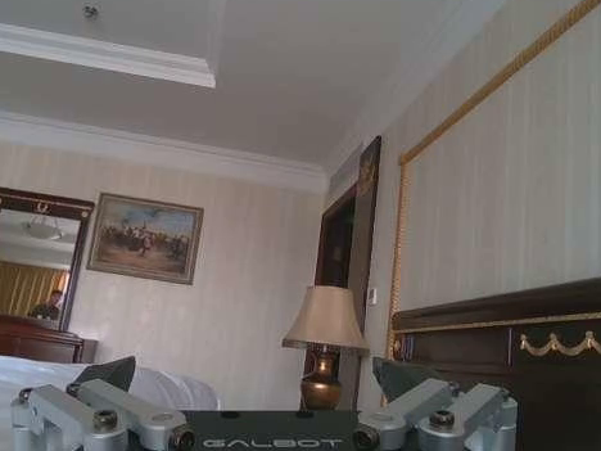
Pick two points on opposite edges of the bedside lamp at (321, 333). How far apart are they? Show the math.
True span: about 52.7 cm
Edge pixels: (308, 289), (340, 396)
Apparent span = sqrt((340 - 308)^2 + (396 - 289)^2) = 112 px
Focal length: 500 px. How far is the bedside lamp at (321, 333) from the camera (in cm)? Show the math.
Depth = focal length * true span / apparent span = 500 * 52.7 / 112 = 235.3 cm
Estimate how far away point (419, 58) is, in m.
2.33
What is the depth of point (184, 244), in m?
3.73
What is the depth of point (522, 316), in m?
1.27
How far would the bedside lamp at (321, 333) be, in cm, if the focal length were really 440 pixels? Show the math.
Depth = focal length * true span / apparent span = 440 * 52.7 / 112 = 207.0 cm
